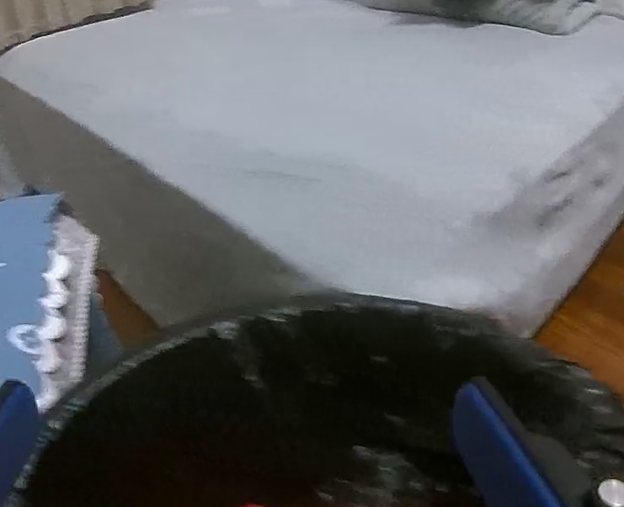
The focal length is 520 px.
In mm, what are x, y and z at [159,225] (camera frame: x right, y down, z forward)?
(-236, -44, 778)

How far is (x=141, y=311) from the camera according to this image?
1.065 m

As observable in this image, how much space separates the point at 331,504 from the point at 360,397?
86mm

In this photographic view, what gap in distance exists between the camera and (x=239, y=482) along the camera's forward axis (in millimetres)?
337

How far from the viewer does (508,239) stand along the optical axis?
626mm

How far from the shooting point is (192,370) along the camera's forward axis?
0.326m

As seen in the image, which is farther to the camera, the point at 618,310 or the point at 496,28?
the point at 496,28

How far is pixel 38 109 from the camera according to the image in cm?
112.2

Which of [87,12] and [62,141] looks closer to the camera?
[62,141]

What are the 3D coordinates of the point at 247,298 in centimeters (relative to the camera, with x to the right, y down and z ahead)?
(-8.1, 5.7, 64.5)

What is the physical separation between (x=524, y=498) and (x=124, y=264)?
1.030 m

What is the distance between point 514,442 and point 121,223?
930 millimetres

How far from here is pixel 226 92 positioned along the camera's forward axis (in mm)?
881

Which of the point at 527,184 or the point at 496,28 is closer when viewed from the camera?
the point at 527,184

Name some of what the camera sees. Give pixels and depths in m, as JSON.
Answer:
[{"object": "black bin", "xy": [328, 312], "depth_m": 0.342}, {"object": "grey bed", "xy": [328, 114], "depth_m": 0.753}]

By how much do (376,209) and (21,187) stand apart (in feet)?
5.000

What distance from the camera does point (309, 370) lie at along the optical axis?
349mm

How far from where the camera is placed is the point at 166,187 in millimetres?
700
